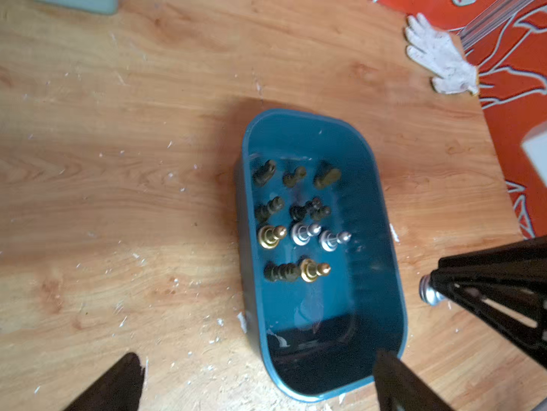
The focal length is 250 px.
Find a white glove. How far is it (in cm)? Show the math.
Location: (434, 52)
Edges: (407, 21), (465, 90)
Span in the image = √((465 − 407)² + (90 − 21)²) = 90 px
Physical span ≈ 18.7 cm
Depth = focal length × physical span / span in the image = 250 × 18.7 / 90 = 51.9 cm
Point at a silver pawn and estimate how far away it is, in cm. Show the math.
Location: (330, 240)
Edges: (319, 240), (348, 241)
Span in the image = √((348 − 319)² + (241 − 240)²) = 29 px
Physical span ≈ 3.3 cm
Depth = focal length × physical span / span in the image = 250 × 3.3 / 29 = 28.4 cm
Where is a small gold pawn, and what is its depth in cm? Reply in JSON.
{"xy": [270, 234], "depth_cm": 27.5}
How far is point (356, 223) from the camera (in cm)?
30.8
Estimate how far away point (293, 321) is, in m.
0.28
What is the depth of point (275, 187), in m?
0.31
